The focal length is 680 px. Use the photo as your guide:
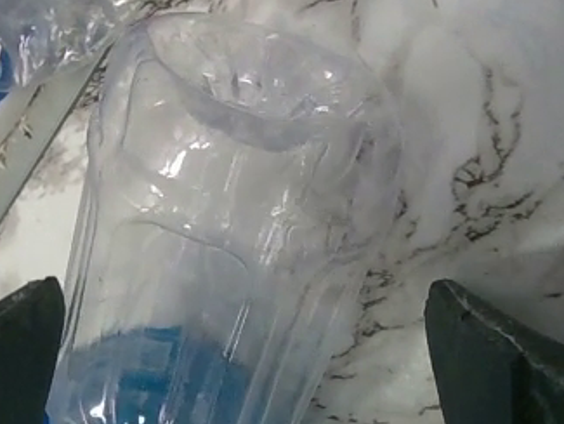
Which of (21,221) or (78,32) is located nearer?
(78,32)

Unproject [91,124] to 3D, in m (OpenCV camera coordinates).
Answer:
(-0.059, -0.027, 0.208)

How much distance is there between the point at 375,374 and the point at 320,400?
21 mm

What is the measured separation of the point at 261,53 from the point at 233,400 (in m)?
0.08

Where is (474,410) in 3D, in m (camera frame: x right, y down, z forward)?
(0.032, 0.033, 0.115)

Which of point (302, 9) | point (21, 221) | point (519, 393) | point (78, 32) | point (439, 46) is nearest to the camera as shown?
point (519, 393)

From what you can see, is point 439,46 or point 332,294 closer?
point 439,46

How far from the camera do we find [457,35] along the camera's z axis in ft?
0.46

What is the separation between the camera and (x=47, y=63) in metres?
0.21

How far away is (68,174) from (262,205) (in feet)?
0.35

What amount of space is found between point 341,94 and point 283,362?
0.07m

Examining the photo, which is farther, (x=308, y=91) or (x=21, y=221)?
(x=21, y=221)

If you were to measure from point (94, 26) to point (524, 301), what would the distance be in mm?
139

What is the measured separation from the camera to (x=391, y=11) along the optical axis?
147 millimetres

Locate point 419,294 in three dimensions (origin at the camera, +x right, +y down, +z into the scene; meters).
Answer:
(0.031, 0.019, 0.157)

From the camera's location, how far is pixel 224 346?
0.16 metres

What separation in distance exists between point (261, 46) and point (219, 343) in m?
0.07

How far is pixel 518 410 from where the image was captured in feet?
0.31

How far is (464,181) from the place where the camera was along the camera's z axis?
0.14m

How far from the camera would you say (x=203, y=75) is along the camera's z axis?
16.2 centimetres

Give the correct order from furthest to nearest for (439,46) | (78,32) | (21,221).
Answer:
1. (21,221)
2. (78,32)
3. (439,46)

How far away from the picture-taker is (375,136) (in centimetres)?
15.6

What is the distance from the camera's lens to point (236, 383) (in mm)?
159
